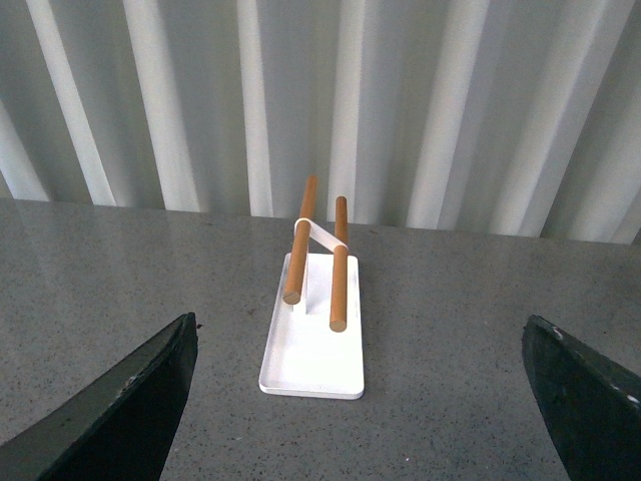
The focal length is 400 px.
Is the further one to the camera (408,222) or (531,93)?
(408,222)

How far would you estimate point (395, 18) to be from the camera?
1.760 ft

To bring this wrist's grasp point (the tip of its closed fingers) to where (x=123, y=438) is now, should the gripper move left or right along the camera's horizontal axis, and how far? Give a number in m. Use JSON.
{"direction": "left", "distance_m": 0.043}

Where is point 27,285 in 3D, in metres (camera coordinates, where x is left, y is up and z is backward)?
(0.403, -0.053, -0.545)

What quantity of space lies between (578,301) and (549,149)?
0.23 metres

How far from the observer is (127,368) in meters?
0.08

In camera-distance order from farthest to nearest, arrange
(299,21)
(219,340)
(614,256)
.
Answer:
(614,256) > (299,21) > (219,340)

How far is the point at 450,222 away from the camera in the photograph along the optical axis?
0.72 meters

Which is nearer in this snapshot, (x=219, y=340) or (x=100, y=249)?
(x=219, y=340)

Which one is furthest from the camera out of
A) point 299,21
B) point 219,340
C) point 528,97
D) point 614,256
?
point 614,256

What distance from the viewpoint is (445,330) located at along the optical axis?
0.50 metres

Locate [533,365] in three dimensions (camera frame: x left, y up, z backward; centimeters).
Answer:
(-5.1, -2.8, -9.5)

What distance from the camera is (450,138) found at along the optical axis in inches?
24.11

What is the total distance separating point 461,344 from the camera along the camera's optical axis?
47.7 centimetres

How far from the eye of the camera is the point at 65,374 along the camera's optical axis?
0.42 m

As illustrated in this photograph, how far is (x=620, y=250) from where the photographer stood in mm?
678

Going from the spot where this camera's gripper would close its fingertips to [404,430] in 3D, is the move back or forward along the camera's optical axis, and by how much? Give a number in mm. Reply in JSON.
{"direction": "forward", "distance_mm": 275}

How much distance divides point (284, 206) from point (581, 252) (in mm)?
513

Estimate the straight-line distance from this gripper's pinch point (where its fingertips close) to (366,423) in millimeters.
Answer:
319

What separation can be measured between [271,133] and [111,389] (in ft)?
1.93

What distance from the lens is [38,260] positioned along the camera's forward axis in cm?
59.6

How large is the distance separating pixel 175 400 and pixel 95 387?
0.02 meters

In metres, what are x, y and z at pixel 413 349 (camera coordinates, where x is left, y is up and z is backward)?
(-0.108, -0.120, -0.466)

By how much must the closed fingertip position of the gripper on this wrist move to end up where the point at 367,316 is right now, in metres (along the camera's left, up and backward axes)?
(-0.051, -0.068, -0.412)

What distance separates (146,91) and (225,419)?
1.641 feet

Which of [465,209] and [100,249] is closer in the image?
[100,249]

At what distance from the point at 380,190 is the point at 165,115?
37.0 centimetres
